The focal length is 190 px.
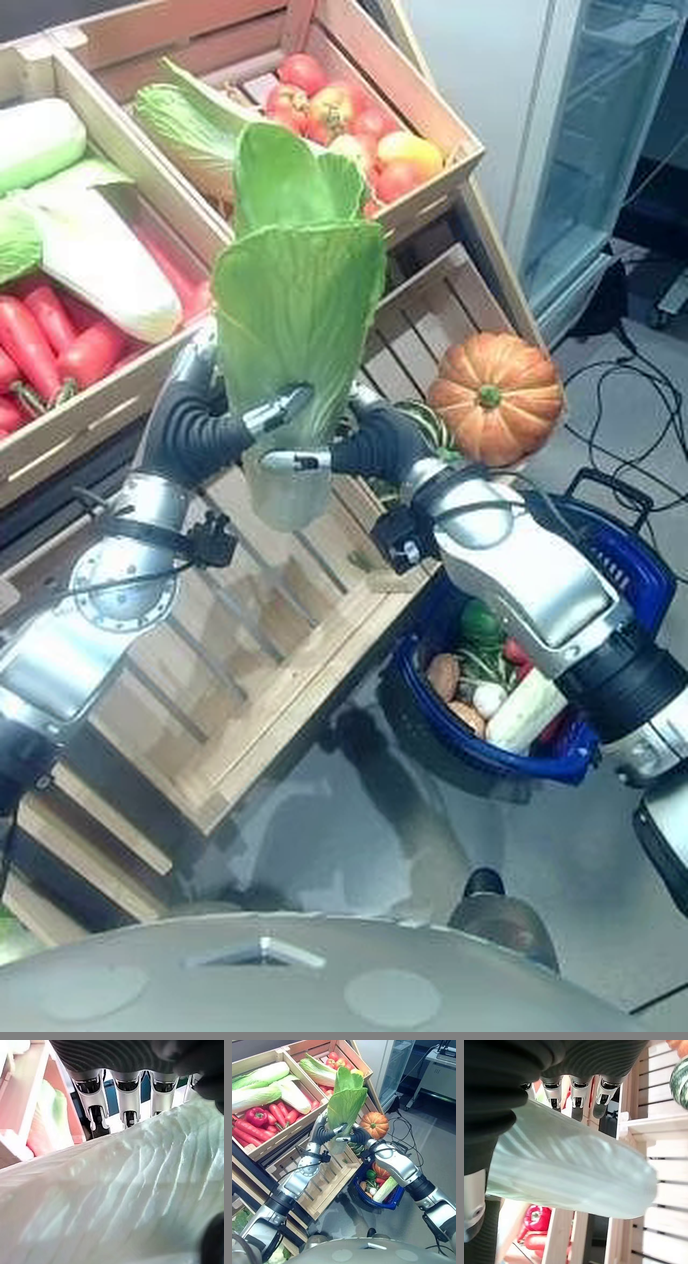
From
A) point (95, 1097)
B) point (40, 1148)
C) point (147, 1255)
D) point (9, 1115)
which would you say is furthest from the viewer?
point (40, 1148)

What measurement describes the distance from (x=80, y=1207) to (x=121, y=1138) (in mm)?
39

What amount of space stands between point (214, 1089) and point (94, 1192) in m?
0.064

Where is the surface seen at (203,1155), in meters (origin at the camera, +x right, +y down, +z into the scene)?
(0.050, 0.002, 0.097)

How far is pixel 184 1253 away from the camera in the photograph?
90mm

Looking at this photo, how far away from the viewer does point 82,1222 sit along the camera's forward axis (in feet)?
0.278

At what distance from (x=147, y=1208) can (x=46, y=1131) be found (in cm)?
49.4

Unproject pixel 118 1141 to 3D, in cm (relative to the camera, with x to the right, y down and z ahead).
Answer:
(0.4, -0.5, 9.9)

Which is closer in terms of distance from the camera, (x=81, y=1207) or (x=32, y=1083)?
(x=81, y=1207)

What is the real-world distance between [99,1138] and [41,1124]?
0.475 metres

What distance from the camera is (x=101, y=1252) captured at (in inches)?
3.29

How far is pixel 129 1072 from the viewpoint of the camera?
0.104m

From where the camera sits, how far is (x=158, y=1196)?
0.089 m

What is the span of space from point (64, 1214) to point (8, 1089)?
0.458 meters

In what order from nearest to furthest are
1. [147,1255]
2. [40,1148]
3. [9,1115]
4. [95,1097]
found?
[147,1255] → [95,1097] → [9,1115] → [40,1148]

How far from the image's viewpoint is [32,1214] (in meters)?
0.085

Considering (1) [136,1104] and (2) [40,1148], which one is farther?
(2) [40,1148]

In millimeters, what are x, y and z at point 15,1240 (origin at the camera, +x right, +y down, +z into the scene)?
(-39, 37, 82)

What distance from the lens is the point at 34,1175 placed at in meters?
0.091

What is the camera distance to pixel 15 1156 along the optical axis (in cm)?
43.3

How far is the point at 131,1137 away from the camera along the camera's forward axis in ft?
0.329
